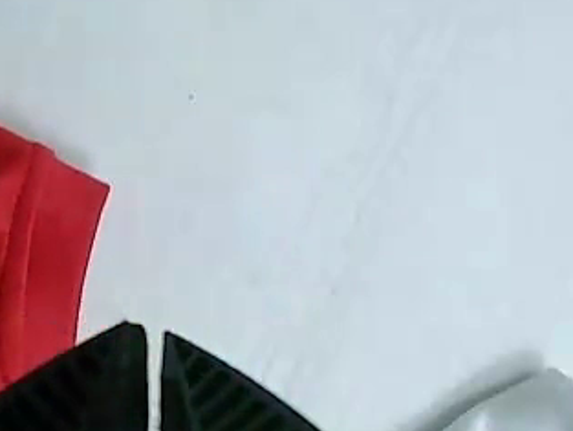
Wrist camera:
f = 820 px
Query: Depth to the spot at pixel (282, 364), please. Use m. A rough figure will do. Reply in plain English.
Result: From where the picture was taken, the spot at pixel (282, 364) is about 0.27m away.
Query: Order the spot at pixel (103, 301) and the spot at pixel (409, 131) by distance to the camera: which is closest? Reply in plain English.
Result: The nearer to the camera, of the spot at pixel (103, 301) and the spot at pixel (409, 131), is the spot at pixel (103, 301).
Query: Find the distance between the spot at pixel (348, 312) and the camera. Use m. A rough figure will do. Reply in plain English.
Result: Relative to the camera, the spot at pixel (348, 312) sits at a depth of 0.28m.
